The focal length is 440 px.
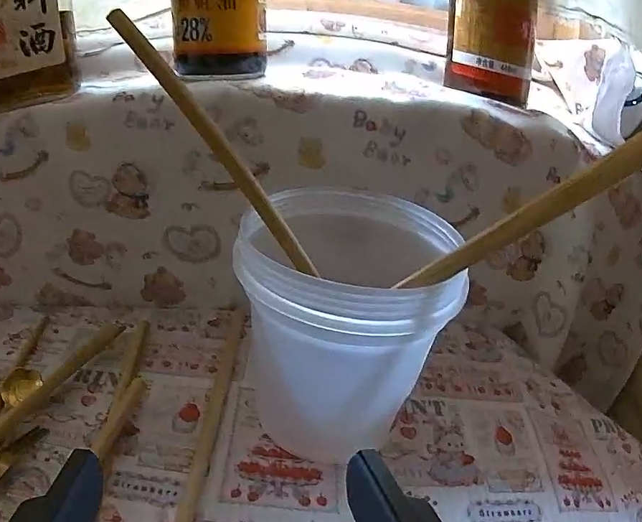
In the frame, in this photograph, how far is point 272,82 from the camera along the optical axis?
9.30 inches

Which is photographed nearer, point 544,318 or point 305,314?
point 305,314

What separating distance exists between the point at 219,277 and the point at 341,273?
92 millimetres

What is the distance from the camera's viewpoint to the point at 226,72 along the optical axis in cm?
24.6

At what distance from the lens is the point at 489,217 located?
267 mm

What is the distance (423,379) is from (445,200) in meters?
0.107

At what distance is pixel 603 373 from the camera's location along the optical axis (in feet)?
1.089

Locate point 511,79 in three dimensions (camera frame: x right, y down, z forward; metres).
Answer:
(0.132, -0.125, 0.260)

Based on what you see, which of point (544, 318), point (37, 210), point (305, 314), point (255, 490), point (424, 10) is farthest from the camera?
point (424, 10)

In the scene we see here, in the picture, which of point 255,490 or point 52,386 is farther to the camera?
point 52,386

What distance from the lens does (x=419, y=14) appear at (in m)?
0.349

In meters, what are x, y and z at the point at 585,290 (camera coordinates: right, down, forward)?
(0.207, 0.012, 0.297)

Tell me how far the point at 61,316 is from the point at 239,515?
19.4cm

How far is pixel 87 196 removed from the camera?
23.5 cm

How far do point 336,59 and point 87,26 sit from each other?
0.182 metres

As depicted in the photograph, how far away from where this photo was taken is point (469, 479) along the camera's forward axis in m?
0.193

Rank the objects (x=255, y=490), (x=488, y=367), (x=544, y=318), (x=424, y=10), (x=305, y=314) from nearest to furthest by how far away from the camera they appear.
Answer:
(x=305, y=314), (x=255, y=490), (x=488, y=367), (x=544, y=318), (x=424, y=10)

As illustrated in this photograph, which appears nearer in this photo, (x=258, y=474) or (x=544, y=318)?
(x=258, y=474)

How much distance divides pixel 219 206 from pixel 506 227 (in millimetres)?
169

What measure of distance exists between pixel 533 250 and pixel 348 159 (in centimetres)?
14.5

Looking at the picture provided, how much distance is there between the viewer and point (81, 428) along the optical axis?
189 mm

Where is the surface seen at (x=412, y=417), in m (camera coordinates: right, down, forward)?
(0.052, 0.082, 0.227)

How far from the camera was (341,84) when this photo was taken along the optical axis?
0.813ft
